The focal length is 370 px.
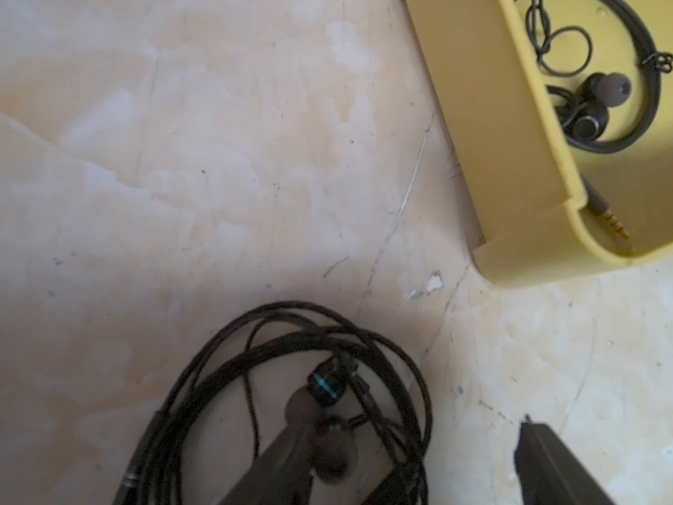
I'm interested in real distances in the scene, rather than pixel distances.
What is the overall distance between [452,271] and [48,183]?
13.3 centimetres

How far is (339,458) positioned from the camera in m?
0.106

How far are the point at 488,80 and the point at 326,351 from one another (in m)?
0.093

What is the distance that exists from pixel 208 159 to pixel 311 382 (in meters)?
0.078

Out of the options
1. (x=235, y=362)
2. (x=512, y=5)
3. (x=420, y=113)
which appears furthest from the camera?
(x=420, y=113)

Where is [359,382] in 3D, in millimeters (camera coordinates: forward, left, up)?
(121, -9, -38)

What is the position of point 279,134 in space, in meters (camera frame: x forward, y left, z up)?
(0.141, 0.019, 0.040)

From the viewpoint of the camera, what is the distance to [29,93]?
0.142 meters

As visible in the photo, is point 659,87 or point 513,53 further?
point 659,87

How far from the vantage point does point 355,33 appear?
150 mm

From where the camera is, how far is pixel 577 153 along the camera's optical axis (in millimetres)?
139

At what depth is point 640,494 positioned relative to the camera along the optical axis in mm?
119

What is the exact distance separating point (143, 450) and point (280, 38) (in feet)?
0.443

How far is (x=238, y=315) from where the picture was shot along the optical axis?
13.0 cm

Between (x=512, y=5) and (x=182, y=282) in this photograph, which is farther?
(x=182, y=282)

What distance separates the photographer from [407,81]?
14.7 cm

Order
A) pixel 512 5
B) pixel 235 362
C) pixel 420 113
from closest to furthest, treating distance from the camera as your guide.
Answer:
pixel 512 5
pixel 235 362
pixel 420 113

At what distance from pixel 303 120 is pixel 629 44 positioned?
155 millimetres

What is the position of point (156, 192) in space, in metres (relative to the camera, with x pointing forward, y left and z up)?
(0.137, 0.056, 0.019)

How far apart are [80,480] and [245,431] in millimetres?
42

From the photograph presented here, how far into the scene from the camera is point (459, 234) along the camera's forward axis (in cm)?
13.6

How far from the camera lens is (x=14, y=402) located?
0.125 m

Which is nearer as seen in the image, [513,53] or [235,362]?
[513,53]
